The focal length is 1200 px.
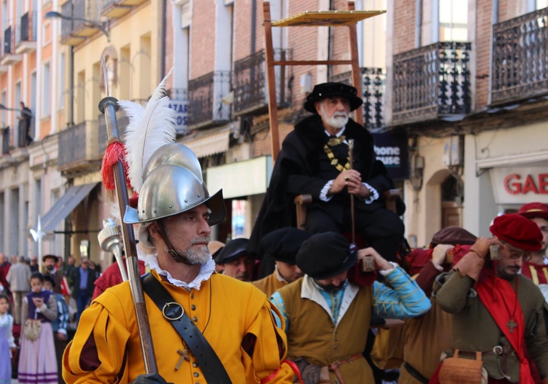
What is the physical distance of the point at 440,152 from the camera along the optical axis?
1810cm

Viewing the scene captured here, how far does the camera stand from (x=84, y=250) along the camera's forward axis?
3673 cm

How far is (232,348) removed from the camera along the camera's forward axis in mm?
4221

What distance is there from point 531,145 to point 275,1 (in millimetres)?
8942

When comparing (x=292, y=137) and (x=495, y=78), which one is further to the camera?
(x=495, y=78)

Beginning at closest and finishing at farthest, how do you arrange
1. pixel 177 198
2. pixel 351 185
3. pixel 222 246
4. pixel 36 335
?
pixel 177 198, pixel 351 185, pixel 222 246, pixel 36 335

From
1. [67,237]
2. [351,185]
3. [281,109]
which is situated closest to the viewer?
[351,185]

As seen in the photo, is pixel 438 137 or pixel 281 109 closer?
pixel 438 137

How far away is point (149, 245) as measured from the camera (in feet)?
14.5

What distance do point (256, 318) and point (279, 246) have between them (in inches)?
100

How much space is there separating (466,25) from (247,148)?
742 centimetres

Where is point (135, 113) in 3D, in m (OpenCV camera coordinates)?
(-0.53, -0.30, 4.64)

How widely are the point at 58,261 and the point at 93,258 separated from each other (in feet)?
25.1

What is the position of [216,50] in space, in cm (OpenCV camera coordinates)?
(-122, -301, 2569)

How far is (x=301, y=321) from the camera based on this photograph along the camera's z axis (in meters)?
6.25

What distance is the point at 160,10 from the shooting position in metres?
29.1

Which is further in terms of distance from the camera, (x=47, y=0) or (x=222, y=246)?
(x=47, y=0)

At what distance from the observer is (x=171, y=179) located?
4186 mm

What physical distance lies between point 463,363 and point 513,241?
0.72 m

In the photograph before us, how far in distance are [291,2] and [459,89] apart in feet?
21.1

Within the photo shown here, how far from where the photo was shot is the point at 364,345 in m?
6.42

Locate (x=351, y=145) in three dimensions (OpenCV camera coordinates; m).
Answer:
(0.46, -0.28, 7.20)

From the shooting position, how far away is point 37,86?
4081 cm
